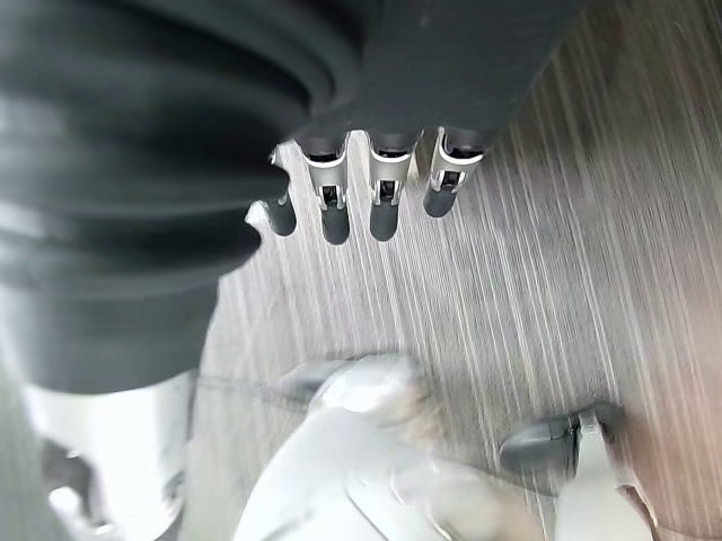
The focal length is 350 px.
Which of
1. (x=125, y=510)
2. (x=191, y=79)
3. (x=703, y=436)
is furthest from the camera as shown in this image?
(x=703, y=436)

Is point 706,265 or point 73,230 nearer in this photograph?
point 73,230

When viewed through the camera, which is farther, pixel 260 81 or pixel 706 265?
pixel 706 265

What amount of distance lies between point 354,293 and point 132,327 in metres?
0.64

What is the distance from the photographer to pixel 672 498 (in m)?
0.55

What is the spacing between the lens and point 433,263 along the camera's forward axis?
653 mm

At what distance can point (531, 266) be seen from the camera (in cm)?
61.0

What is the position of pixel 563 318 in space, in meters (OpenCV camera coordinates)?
(0.365, 0.046, 0.596)

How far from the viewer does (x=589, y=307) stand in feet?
1.93

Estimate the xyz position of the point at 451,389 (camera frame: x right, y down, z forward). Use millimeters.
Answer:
(192, 177, 638)

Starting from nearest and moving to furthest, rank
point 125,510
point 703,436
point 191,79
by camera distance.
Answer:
point 191,79
point 125,510
point 703,436

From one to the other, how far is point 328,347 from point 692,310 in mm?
596

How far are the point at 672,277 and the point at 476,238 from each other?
29.9cm

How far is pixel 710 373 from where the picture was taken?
1.781 feet

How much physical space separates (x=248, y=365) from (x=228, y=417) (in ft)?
0.39

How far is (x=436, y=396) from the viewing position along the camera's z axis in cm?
64.5

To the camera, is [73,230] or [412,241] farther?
[412,241]

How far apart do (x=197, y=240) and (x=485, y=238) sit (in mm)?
646

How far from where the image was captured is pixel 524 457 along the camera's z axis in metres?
0.60

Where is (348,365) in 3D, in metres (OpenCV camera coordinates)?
(0.007, 0.146, 0.689)

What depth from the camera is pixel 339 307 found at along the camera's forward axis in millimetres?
696

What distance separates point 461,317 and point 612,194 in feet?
1.02

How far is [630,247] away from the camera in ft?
1.88
